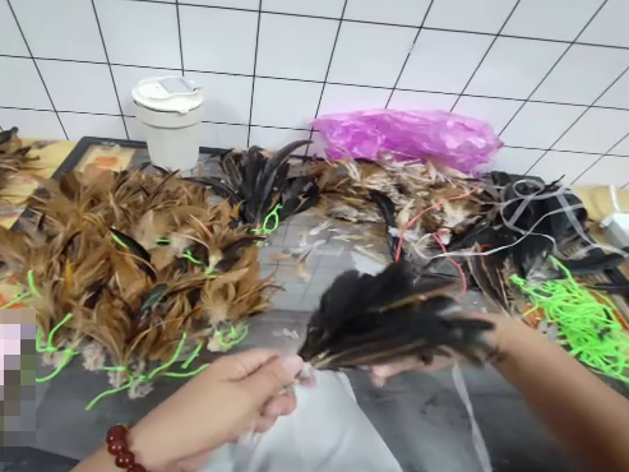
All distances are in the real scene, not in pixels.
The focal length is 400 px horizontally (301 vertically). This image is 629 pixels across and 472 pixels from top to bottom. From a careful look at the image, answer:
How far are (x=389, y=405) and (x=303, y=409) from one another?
775mm

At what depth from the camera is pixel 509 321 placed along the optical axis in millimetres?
332

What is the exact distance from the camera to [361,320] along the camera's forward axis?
290 mm

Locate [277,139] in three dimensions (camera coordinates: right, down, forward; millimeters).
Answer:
(-63, -206, 645)

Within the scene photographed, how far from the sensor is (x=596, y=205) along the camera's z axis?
77.9 cm

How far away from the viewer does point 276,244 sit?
524 mm

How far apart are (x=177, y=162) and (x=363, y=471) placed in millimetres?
570

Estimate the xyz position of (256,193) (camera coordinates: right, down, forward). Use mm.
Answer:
(-79, -75, 531)

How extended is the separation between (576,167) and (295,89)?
21.26 inches

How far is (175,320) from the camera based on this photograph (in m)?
0.38

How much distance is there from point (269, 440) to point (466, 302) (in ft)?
1.05

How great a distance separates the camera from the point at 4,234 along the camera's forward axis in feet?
1.34

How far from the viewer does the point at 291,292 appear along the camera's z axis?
0.47 m

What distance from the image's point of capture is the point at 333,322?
11.77 inches

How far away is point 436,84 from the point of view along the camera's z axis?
1.940ft

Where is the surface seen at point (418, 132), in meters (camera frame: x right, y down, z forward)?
(0.152, -0.205, 0.622)
